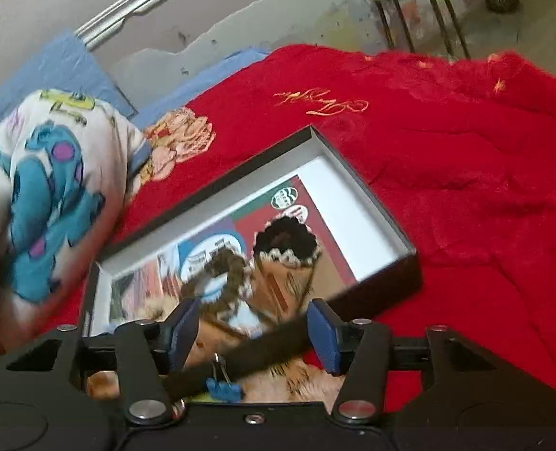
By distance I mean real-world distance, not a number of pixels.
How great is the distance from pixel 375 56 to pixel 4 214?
0.652 meters

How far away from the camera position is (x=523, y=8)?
1.453 m

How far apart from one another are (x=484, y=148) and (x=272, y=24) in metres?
1.160

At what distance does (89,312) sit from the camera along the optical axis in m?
0.359

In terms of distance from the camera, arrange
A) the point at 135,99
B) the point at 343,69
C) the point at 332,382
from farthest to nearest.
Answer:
the point at 135,99, the point at 343,69, the point at 332,382

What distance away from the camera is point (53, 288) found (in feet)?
1.414

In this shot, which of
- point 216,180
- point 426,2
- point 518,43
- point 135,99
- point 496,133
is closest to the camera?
point 496,133

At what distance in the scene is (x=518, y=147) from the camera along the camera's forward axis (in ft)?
0.878

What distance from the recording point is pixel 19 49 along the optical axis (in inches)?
33.73

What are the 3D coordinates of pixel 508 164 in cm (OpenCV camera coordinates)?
(20.8, -5.4, 27.0)

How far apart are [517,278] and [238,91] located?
24.73 inches

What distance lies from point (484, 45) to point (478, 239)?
1628 millimetres

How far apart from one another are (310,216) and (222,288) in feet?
0.344

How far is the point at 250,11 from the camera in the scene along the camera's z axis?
1.147 meters

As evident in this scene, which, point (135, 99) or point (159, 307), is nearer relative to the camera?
point (159, 307)

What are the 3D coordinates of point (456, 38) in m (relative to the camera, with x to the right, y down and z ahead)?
(0.830, -0.841, 1.321)

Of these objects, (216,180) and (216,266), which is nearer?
(216,266)

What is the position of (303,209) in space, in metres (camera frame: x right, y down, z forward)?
(0.025, -0.016, 0.345)

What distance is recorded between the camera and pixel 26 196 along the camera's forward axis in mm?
413

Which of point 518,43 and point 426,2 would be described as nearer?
point 518,43

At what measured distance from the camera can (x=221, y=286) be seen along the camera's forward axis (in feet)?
1.015

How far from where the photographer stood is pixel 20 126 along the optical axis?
0.476m

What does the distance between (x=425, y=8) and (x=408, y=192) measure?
163.7 cm
